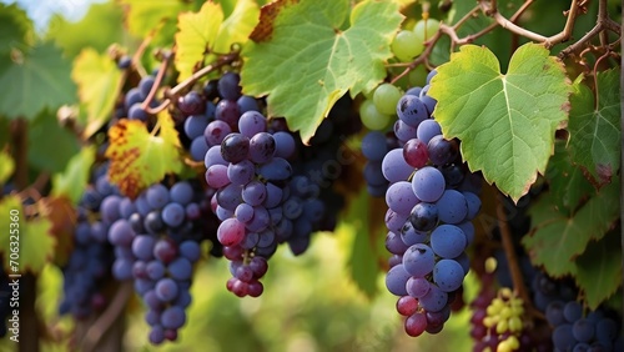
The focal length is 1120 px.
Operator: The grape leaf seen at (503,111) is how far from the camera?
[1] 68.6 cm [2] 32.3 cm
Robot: 1
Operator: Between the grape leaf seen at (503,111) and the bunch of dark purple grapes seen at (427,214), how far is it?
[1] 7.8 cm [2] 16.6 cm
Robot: 1
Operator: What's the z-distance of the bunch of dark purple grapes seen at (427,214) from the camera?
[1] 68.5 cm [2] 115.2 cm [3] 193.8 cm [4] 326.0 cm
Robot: 1
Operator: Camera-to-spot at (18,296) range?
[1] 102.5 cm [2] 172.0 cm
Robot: 1
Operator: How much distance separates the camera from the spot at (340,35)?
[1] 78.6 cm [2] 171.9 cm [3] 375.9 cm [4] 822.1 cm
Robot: 1
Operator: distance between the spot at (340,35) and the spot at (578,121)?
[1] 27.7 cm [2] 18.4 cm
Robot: 2
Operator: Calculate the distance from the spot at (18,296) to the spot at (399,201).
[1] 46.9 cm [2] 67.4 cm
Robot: 1
